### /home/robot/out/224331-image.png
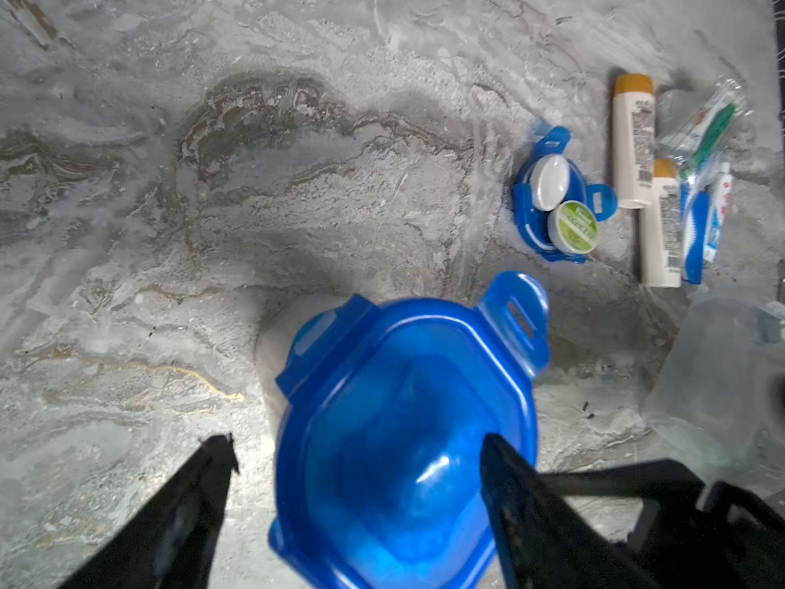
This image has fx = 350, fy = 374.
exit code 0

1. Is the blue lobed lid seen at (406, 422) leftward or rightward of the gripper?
Right, I think.
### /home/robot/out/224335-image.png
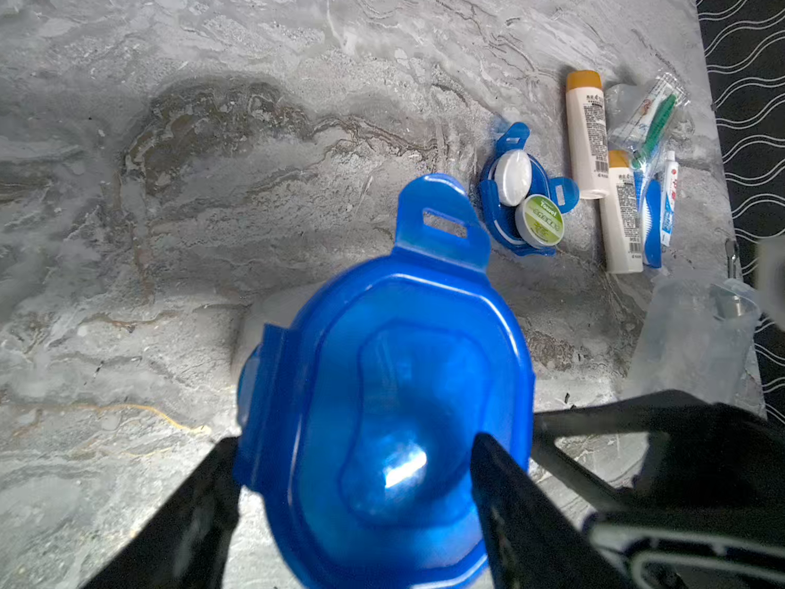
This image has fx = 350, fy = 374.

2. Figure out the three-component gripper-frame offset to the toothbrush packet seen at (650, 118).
The move is 303 mm right, 45 mm up and 320 mm forward.
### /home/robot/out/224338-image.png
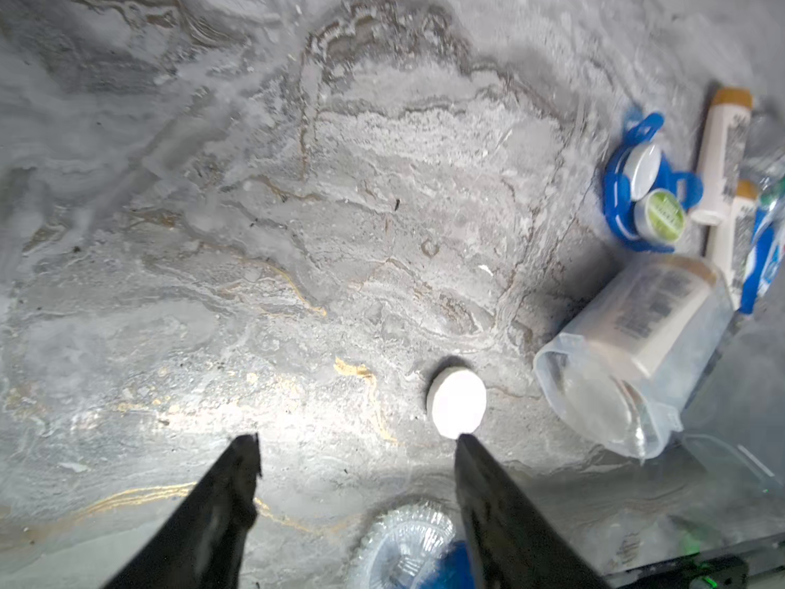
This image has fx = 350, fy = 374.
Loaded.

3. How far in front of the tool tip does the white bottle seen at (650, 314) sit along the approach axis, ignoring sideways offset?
Something like 123 mm.
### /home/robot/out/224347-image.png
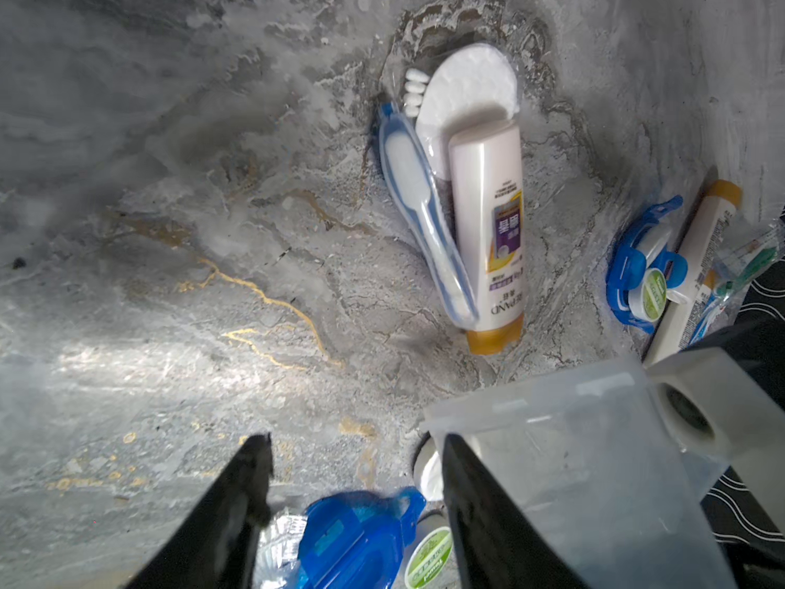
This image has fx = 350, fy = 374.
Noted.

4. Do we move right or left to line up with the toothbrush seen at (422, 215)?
right
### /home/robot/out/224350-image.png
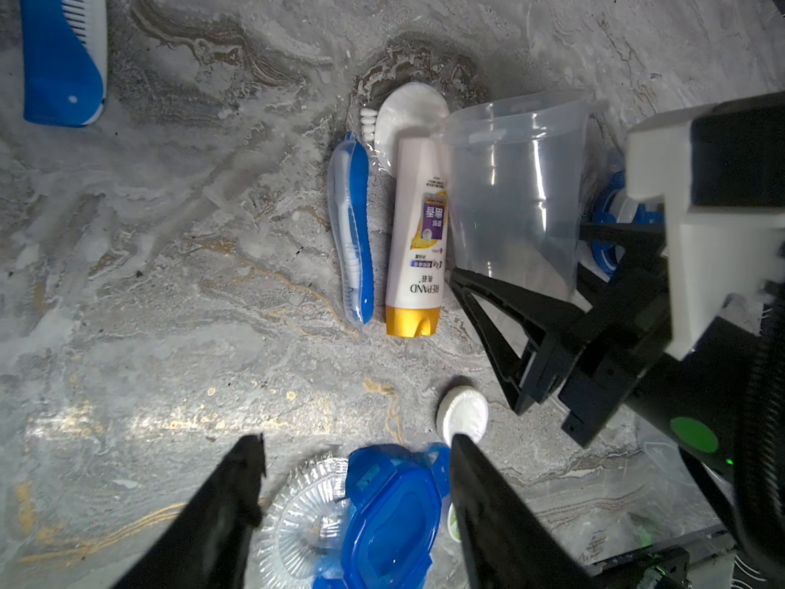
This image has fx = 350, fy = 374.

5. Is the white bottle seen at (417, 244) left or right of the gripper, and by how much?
Looks like 39 mm right.
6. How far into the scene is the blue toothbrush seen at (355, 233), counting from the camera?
That's 211 mm.
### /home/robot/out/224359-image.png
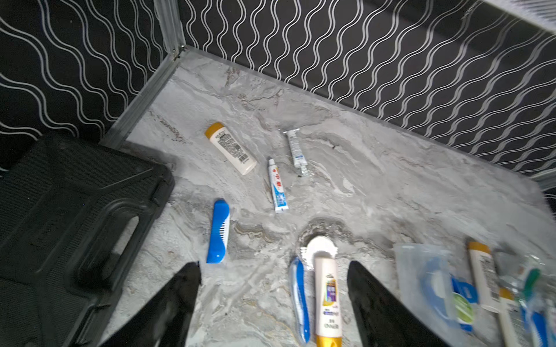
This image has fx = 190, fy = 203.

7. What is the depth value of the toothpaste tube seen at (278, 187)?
I'd estimate 393 mm.
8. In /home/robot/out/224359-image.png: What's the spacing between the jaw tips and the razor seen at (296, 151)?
approx 348 mm
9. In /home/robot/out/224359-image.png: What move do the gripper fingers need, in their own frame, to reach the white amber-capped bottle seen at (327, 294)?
89 mm right, 234 mm down and 132 mm forward from the fingertips.
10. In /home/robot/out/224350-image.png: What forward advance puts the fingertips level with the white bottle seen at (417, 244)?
Approx. 141 mm.
